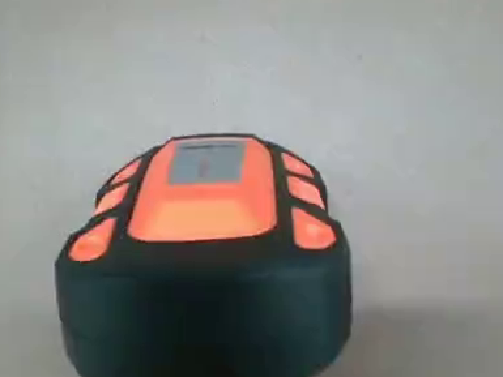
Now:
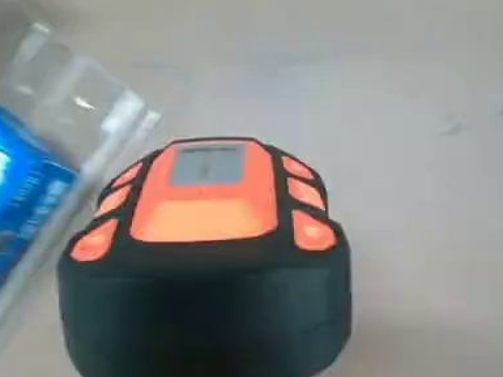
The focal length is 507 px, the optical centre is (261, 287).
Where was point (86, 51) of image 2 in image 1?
out of view
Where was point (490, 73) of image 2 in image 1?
out of view
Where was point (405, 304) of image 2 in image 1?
[410, 153]
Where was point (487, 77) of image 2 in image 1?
out of view
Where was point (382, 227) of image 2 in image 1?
[358, 8]
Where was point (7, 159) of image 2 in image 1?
out of view
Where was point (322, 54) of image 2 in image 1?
out of view
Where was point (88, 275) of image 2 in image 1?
on the gripper
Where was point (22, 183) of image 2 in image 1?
out of view
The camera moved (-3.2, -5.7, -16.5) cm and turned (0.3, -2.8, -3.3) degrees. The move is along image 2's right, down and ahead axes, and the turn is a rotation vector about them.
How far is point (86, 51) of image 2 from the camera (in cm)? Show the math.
Same point in image 1: out of view, so can't triangulate
Depth by eye ≈ 34.7 cm
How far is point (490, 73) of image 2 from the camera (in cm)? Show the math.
Same point in image 1: out of view, so can't triangulate
Depth by eye ≈ 33.1 cm
